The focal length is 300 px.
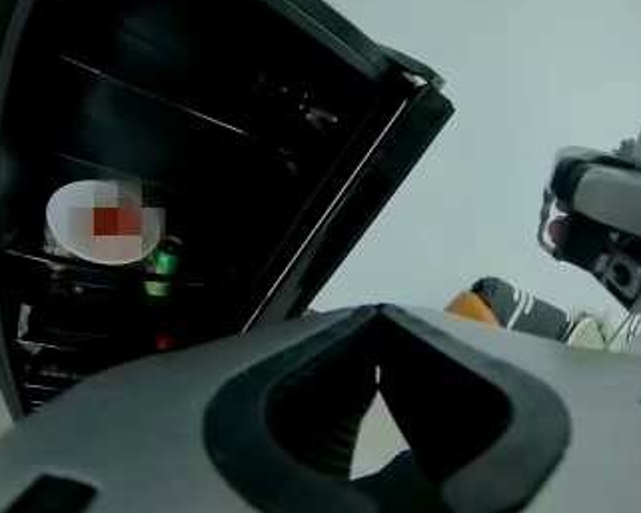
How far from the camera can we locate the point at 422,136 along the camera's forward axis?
283 millimetres

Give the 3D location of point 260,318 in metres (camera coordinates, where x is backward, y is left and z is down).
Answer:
(-0.443, 0.083, 0.087)

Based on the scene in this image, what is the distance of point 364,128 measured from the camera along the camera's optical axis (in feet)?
0.984

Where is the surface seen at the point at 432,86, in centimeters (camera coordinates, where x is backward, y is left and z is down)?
(-25.4, -11.0, -16.8)

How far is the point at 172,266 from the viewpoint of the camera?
0.564 metres

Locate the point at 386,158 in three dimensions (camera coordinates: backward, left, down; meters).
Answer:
(-0.303, -0.069, -0.102)

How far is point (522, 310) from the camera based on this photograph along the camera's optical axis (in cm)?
124.0

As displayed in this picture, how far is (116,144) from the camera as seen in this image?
44.3cm

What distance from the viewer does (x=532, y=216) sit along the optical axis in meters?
1.009

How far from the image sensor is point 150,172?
494 mm

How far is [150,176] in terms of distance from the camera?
1.637 ft

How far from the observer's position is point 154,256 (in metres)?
0.551
